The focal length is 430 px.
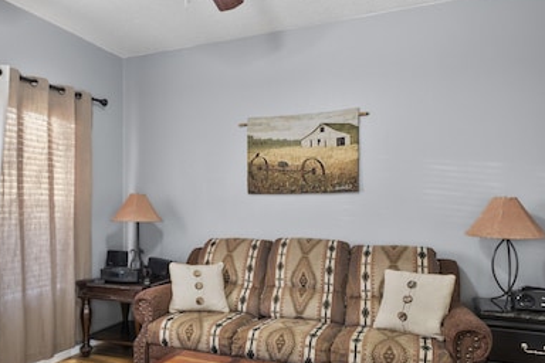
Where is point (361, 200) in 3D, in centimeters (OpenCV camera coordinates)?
(68, 16, 344)

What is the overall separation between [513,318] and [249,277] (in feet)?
5.68

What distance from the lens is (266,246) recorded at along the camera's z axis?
3.42m

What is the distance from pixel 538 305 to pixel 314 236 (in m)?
1.54

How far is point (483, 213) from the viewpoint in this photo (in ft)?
9.39

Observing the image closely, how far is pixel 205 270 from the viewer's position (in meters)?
3.15

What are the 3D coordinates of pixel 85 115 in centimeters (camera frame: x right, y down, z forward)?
(-161, -56, 360)

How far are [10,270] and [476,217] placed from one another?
10.9 ft

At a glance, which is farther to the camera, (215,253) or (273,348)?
(215,253)

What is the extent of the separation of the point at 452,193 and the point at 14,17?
135 inches

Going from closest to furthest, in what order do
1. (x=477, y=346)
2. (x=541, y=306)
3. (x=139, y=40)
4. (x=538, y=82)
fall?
(x=477, y=346), (x=541, y=306), (x=538, y=82), (x=139, y=40)

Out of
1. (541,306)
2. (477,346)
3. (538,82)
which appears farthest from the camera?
(538,82)

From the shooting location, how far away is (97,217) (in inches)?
147

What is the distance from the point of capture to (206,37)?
3847 millimetres

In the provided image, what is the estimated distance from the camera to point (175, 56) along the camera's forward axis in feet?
13.4

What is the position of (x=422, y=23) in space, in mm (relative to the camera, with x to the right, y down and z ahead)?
(1084, -1149, 3420)

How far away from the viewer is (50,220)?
3.15 m

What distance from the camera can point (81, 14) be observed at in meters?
3.33

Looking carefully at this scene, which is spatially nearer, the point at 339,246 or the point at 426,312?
the point at 426,312

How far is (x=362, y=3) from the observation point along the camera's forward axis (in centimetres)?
335

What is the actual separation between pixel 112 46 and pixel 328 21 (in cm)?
194

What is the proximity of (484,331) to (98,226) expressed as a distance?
122 inches

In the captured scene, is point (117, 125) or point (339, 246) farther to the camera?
point (117, 125)
